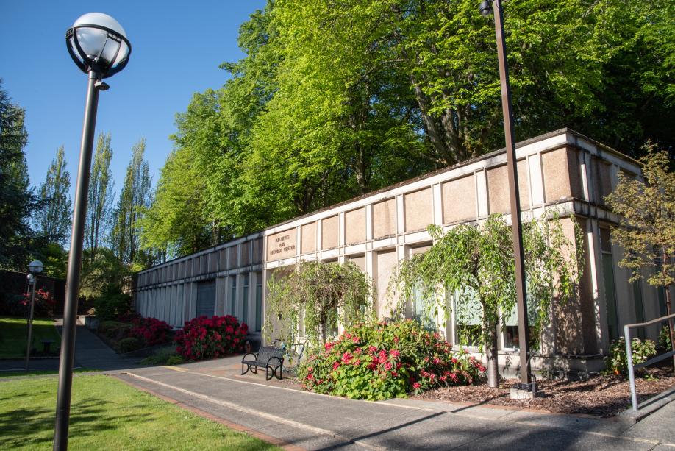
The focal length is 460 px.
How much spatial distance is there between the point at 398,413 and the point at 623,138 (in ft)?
69.4

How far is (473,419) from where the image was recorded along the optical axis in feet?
21.6

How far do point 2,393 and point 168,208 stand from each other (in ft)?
93.1

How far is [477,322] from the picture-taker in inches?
421

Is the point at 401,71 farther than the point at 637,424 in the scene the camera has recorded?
Yes

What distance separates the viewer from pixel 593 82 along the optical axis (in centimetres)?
1705

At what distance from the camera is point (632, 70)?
2289 centimetres

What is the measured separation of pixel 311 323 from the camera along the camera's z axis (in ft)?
39.2

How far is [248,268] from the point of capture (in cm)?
2180

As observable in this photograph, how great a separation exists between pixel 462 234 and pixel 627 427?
13.8 feet

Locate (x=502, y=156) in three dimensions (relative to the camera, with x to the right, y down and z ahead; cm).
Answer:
(383, -161, 1057)

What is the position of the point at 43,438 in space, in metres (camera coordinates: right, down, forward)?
(-4.07, 2.95, 6.30)

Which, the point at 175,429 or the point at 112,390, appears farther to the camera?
the point at 112,390

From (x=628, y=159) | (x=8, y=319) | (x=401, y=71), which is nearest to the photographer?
(x=628, y=159)

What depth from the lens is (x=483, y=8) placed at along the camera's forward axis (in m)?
8.38

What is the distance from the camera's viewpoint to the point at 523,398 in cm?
759

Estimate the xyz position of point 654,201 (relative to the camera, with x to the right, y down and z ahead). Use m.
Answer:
(6.60, -0.50, 9.46)

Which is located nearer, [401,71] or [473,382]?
[473,382]

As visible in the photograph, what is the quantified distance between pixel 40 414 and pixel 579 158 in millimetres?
11677

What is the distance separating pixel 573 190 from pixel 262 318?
14.4 m

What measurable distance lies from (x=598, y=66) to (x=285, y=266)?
14.5 metres

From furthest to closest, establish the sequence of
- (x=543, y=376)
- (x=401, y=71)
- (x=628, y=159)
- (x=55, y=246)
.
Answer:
(x=55, y=246) → (x=401, y=71) → (x=628, y=159) → (x=543, y=376)

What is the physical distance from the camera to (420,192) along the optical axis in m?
12.7
